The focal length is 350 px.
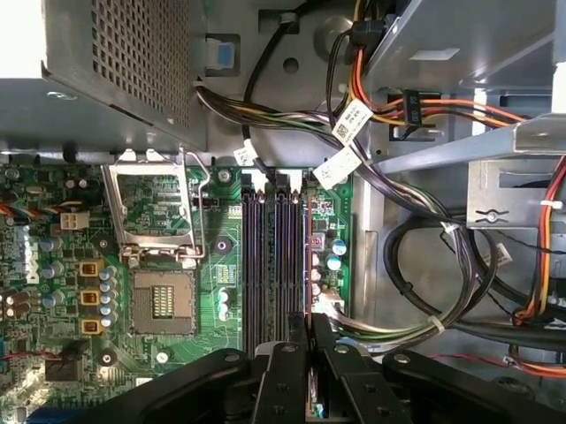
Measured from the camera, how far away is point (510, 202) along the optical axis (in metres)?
0.175

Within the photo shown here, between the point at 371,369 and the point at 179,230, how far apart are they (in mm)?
152

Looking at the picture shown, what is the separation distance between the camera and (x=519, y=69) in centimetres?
17.5

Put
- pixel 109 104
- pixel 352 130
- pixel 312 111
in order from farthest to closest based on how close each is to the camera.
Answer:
1. pixel 312 111
2. pixel 352 130
3. pixel 109 104

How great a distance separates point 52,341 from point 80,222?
0.276 feet

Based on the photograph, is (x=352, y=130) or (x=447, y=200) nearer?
(x=352, y=130)

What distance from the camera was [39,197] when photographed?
0.218 metres

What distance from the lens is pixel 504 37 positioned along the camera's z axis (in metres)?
0.139

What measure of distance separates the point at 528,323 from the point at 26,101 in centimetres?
27.1

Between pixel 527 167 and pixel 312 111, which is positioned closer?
pixel 527 167

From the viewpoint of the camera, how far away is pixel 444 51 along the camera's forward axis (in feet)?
0.501

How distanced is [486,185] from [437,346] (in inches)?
4.80

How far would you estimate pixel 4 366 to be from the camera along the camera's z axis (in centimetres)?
22.6

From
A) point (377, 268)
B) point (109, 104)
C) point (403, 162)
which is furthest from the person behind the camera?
point (377, 268)

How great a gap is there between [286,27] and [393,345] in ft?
0.649

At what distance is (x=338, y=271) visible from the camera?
0.725 feet

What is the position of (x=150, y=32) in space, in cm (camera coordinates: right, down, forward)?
(-5.0, -6.9, 13.1)

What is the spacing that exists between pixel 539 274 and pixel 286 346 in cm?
13.5

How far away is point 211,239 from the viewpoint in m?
0.220

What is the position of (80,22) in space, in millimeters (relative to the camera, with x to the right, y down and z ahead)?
(-50, -48, 85)

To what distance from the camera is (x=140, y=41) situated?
12.1 centimetres

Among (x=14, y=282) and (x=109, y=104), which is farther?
(x=14, y=282)

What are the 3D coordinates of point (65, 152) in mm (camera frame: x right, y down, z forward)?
(-140, -41, 222)
